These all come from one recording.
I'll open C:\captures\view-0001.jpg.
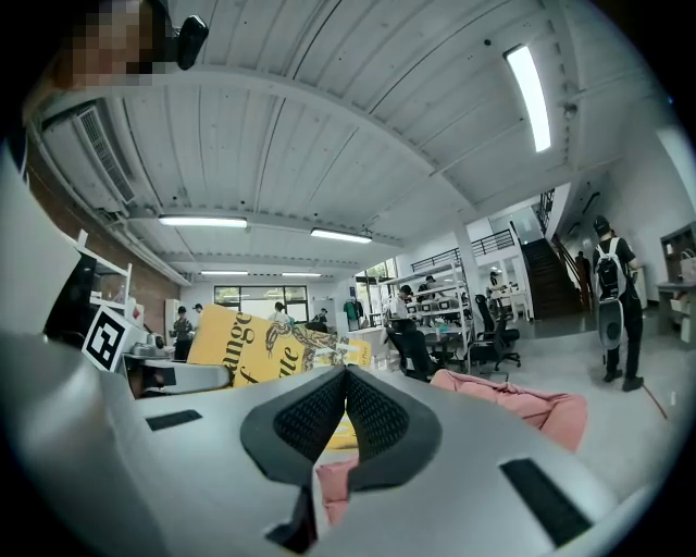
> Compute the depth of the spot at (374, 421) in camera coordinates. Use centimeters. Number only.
7
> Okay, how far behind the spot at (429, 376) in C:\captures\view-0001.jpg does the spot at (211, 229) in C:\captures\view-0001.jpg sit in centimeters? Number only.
58
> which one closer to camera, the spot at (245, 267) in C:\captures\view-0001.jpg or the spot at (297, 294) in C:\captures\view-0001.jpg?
spot at (245, 267) in C:\captures\view-0001.jpg
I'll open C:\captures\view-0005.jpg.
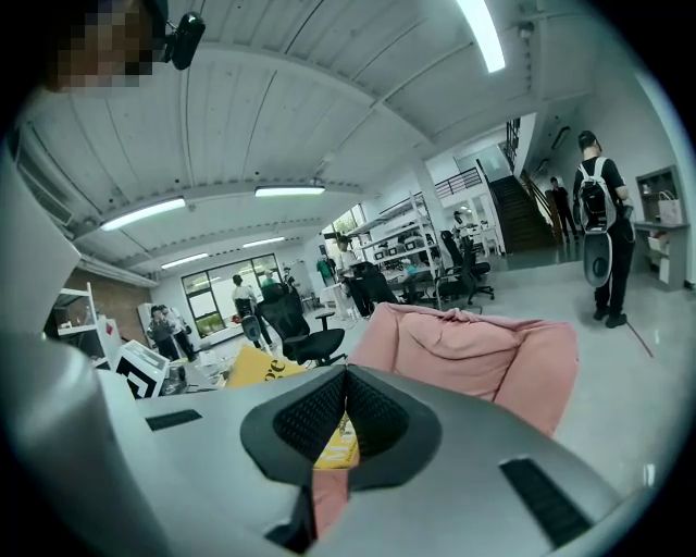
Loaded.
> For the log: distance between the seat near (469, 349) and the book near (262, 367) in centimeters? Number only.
41
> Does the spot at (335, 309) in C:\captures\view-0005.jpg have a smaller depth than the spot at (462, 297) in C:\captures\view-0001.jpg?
No
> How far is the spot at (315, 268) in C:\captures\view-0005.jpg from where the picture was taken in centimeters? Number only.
503
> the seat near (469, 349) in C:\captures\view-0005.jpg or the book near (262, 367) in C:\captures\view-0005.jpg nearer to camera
book
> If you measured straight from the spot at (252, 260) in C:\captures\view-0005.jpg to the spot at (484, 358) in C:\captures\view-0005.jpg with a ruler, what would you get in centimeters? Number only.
537
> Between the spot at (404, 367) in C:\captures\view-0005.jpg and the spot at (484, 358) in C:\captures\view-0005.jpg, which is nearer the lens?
spot at (484, 358) in C:\captures\view-0005.jpg
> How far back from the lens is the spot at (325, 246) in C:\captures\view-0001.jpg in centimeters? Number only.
384
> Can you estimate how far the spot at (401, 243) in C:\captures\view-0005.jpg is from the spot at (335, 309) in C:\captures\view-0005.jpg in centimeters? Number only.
198
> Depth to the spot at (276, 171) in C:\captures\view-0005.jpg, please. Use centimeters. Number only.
216
